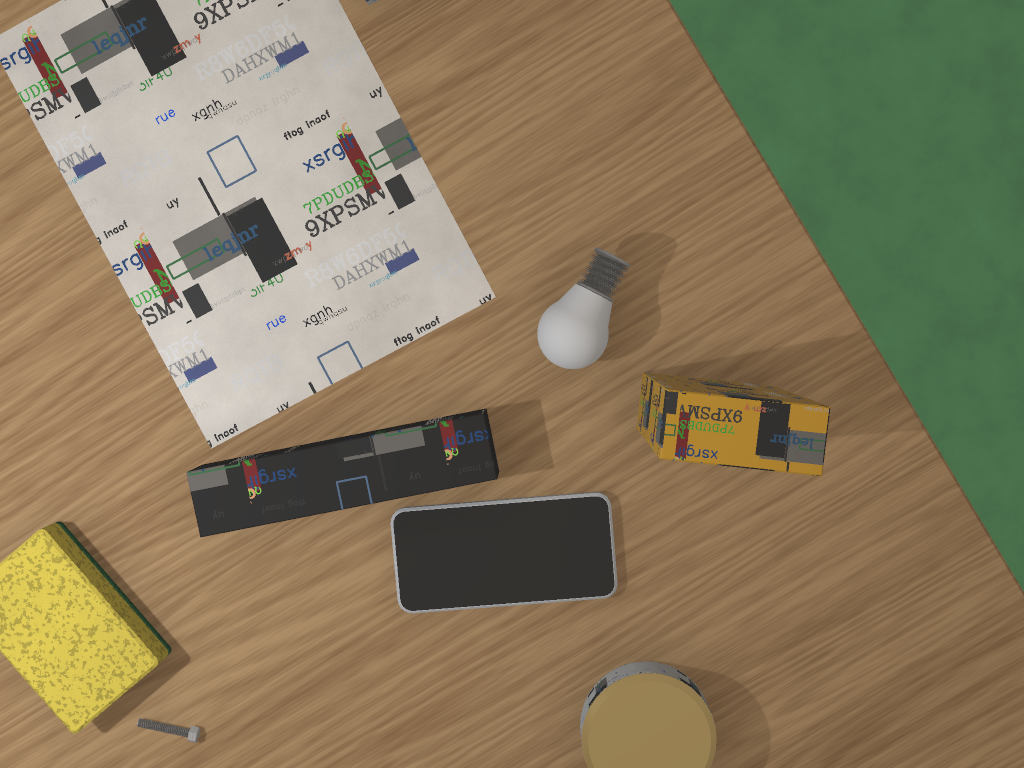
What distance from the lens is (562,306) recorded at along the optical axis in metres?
0.77

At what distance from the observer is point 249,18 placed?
79.9 centimetres

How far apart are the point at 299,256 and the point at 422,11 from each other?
17.4cm

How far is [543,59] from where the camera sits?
2.612 feet

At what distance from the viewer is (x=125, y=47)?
80.2 centimetres

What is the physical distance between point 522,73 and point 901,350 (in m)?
0.80

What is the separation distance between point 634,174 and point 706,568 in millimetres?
258

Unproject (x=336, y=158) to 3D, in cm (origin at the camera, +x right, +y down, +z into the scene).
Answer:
(-11.2, -14.4, 80.3)

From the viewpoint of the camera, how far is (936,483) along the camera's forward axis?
807 millimetres

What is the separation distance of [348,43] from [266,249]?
0.14m

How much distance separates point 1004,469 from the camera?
1.45 metres

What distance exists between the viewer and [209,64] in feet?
2.63

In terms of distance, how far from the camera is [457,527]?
80.8cm

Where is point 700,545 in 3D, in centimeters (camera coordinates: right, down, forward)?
(12.2, 10.5, 81.3)
